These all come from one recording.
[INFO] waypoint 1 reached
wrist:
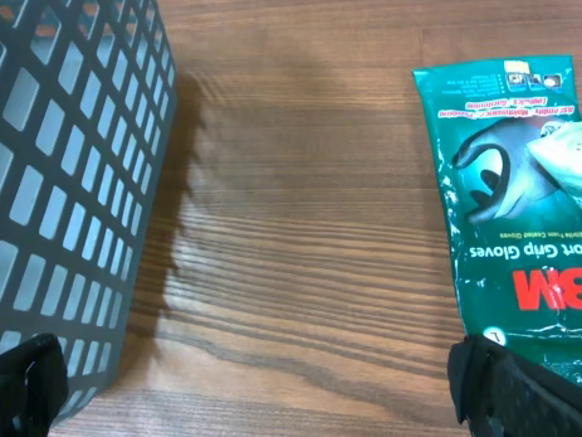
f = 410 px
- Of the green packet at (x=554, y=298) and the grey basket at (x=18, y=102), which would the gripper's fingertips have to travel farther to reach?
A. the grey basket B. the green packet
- B
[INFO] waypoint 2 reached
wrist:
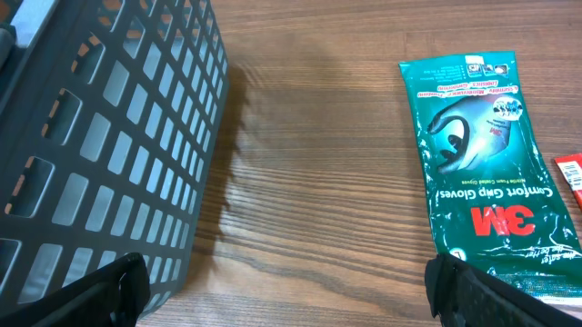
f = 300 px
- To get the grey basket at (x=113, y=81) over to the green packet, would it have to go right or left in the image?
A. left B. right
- B
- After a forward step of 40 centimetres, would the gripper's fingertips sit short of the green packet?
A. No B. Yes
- A
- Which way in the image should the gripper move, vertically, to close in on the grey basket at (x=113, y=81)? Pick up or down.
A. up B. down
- A
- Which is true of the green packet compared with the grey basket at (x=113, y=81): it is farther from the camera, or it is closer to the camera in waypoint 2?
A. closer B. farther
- B
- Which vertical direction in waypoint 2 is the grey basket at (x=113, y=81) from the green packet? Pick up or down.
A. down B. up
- B
